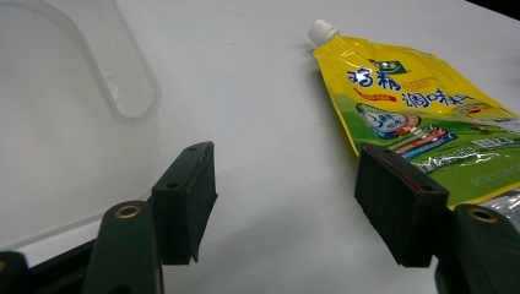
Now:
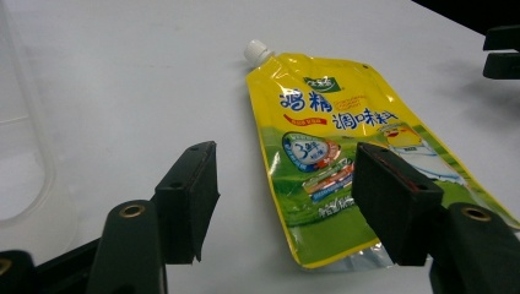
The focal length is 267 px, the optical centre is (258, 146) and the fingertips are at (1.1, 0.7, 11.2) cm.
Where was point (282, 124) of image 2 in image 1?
[354, 95]
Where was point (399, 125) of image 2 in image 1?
[478, 104]
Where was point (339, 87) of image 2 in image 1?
[405, 70]
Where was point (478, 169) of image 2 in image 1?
out of view
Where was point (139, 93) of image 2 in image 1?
[206, 64]
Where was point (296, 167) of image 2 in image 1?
[374, 133]
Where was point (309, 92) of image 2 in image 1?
[376, 70]
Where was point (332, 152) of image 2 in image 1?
[412, 121]
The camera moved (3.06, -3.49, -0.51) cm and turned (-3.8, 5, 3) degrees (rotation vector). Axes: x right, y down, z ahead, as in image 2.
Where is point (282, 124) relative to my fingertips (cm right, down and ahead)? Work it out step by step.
In image 1: (354, 95)
Lens distortion: small
Without the rotation = (354, 95) rotated by (3.8, -5, -3) degrees = (326, 74)
Parallax in y = 74 - 124 = -50 px
Pixels from centre = 74 - 146 = -72 px
Depth = (focal length * move down - pixels from centre * move ahead) / parallax = (267 * (-3.49) - (-72) * (-0.51)) / (-50) = (-931.83 - 36.72) / (-50) = -968.55 / (-50) = 19.4 cm
Right of the camera = (x - centre x) * depth / focal length = (282 - 258) * 19.4 / 267 = 1.7 cm
Down from the camera = (y - centre y) * depth / focal length = (124 - 146) * 19.4 / 267 = -1.6 cm
Offset = (right, down, depth) - fingertips = (1.7, -1.6, 19.4) - (1.1, 0.7, 11.2) = (0.6, -2.3, 8.2) cm
Between the fingers? no
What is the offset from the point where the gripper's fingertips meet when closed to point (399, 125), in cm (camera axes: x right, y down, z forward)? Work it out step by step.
In image 1: (478, 104)
Lens distortion: small
Without the rotation = (478, 104) rotated by (3.8, -5, -3) degrees = (441, 79)
Parallax in y = 79 - 125 = -46 px
Pixels from centre = 79 - 146 = -67 px
Depth = (focal length * move down - pixels from centre * move ahead) / parallax = (267 * (-3.49) - (-67) * (-0.51)) / (-46) = (-931.83 - 34.17) / (-46) = -966 / (-46) = 21.0 cm
Right of the camera = (x - centre x) * depth / focal length = (399 - 258) * 21.0 / 267 = 11.1 cm
Down from the camera = (y - centre y) * depth / focal length = (125 - 146) * 21.0 / 267 = -1.7 cm
Offset = (right, down, depth) - fingertips = (11.1, -1.7, 21.0) - (1.1, 0.7, 11.2) = (10.0, -2.4, 9.8) cm
Between the fingers? no
